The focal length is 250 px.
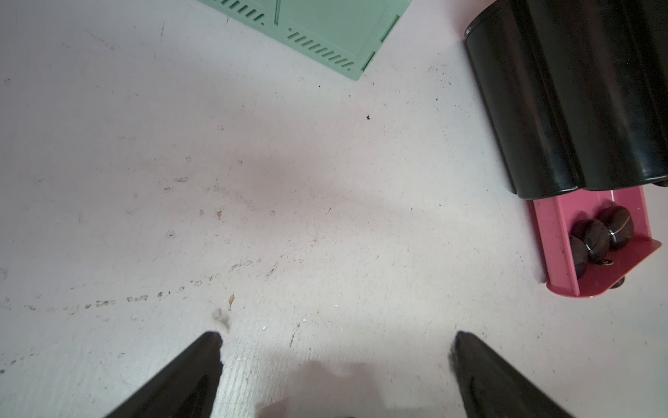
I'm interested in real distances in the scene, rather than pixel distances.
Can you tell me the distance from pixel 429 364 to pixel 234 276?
198 millimetres

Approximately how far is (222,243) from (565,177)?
12.71 inches

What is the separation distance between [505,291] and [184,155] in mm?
343

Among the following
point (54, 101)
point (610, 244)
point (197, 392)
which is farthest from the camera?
point (610, 244)

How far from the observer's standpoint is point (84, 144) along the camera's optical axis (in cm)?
17.0

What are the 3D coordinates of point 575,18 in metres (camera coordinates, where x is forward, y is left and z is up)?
(0.198, -0.197, 0.146)

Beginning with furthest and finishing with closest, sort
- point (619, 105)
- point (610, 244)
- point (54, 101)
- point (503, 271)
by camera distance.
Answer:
point (610, 244)
point (503, 271)
point (619, 105)
point (54, 101)

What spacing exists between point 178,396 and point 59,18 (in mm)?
248

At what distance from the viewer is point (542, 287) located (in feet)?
0.969

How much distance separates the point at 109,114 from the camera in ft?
0.578

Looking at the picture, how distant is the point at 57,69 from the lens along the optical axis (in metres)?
0.169

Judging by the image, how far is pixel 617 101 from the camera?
0.192m

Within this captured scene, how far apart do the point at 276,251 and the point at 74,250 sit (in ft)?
0.426

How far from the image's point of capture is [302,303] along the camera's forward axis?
0.205 m

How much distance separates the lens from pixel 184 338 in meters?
0.178

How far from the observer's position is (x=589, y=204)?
32.4 cm

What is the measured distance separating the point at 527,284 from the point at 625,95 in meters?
0.194

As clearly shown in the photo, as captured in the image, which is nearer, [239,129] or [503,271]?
[239,129]

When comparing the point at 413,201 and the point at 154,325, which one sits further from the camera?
the point at 413,201

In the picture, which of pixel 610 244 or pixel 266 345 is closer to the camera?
pixel 266 345

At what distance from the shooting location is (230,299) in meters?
0.189

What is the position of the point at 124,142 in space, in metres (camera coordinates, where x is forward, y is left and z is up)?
(0.177, 0.150, 0.044)

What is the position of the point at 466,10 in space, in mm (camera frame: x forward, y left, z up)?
(297, -161, 226)
